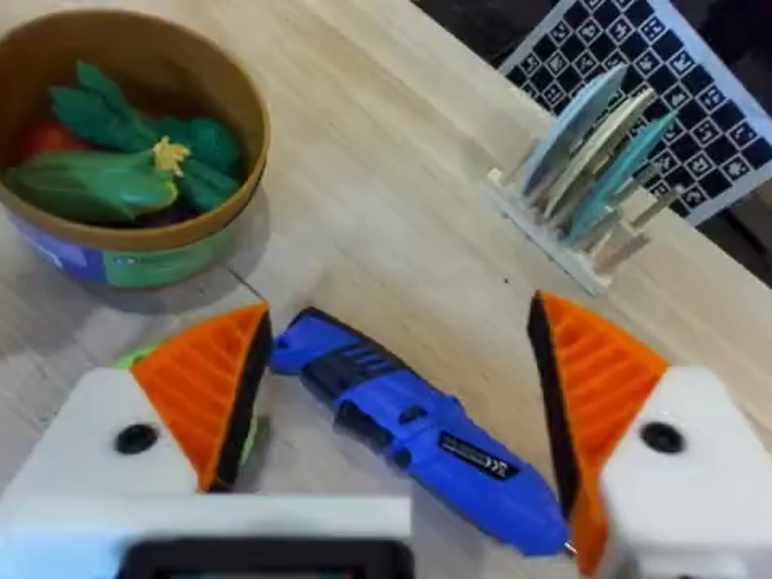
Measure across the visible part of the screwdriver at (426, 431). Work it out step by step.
Physical span ≈ 5.1 cm
Edge pixels: (399, 469), (452, 398)
Span in the image = √((452 − 399)² + (469 − 398)²) = 89 px
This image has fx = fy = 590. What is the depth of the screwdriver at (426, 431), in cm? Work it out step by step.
Depth = focal length × physical span ÷ span in the image = 590 × 5.1 ÷ 89 = 33.8 cm
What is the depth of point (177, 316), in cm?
35.6
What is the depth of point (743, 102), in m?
1.238
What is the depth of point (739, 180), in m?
1.273
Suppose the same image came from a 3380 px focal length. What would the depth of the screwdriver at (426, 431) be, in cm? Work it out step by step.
Depth = focal length × physical span ÷ span in the image = 3380 × 5.1 ÷ 89 = 193.7 cm
